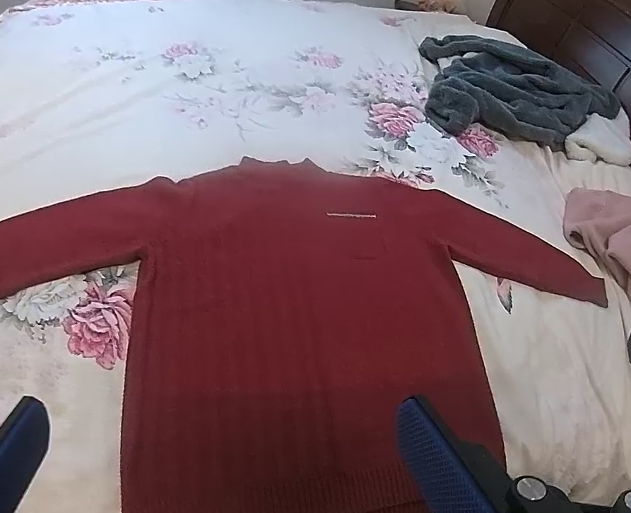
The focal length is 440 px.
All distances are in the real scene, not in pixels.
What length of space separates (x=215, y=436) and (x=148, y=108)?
70.5 centimetres

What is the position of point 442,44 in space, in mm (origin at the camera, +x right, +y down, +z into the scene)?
(430, -658, 1218)

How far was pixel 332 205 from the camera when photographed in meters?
0.709

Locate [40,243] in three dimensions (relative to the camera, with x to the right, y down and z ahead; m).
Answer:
(-0.382, -0.022, 0.522)

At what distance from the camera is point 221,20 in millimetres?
1198

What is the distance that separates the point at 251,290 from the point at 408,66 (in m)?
0.928

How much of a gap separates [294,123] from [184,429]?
66.9cm

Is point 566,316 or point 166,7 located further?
point 166,7

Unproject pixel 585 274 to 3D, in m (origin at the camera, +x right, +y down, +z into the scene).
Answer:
(0.549, 0.028, 0.751)

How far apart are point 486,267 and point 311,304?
326mm

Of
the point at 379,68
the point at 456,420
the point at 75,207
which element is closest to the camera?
the point at 456,420

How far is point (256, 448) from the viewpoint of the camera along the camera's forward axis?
1.409ft

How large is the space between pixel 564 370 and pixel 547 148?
0.639 m

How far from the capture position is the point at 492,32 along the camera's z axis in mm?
1361

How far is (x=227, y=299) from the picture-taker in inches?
21.44

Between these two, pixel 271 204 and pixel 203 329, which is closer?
pixel 203 329

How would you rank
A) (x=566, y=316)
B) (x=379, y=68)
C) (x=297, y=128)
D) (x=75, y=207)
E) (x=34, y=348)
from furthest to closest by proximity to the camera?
(x=379, y=68) > (x=297, y=128) > (x=566, y=316) > (x=75, y=207) > (x=34, y=348)

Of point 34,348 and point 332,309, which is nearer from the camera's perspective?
point 34,348

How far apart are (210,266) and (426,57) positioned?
1056 millimetres

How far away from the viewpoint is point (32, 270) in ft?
1.616

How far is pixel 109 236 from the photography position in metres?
0.559

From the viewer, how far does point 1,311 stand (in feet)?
1.451

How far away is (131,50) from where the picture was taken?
996 mm
